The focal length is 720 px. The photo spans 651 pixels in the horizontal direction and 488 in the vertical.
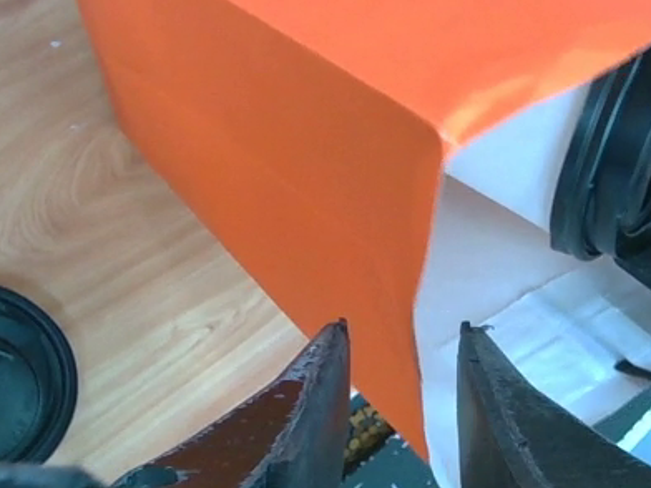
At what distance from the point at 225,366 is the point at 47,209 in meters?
0.115

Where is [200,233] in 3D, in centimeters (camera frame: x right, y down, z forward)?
(-6.3, -0.5, 38.1)

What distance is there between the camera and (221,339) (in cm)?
38.4

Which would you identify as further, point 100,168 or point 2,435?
point 100,168

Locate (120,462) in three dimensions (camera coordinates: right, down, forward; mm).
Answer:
(-99, 107, 363)

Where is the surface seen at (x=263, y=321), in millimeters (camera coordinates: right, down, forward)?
(-32, 42, 393)

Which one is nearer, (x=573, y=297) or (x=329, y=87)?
(x=329, y=87)

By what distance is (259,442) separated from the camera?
86 mm

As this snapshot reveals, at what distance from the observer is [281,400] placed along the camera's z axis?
0.101 m

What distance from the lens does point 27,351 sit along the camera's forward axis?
33.0 cm

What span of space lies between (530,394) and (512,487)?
32 millimetres

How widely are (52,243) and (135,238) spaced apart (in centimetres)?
3.7

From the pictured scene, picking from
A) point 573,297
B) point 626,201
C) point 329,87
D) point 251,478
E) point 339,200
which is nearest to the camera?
point 251,478

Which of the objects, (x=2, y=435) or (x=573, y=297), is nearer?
(x=573, y=297)

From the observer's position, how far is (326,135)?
151mm

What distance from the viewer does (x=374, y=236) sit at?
151mm

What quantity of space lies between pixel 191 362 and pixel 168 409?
0.025m

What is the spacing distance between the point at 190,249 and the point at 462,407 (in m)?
0.273

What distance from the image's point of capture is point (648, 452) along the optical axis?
1.615 feet

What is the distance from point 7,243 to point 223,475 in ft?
1.004

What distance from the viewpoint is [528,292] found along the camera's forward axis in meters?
0.241

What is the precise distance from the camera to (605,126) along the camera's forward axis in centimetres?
17.2

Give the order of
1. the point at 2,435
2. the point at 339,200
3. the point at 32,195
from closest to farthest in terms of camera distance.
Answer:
the point at 339,200 < the point at 2,435 < the point at 32,195
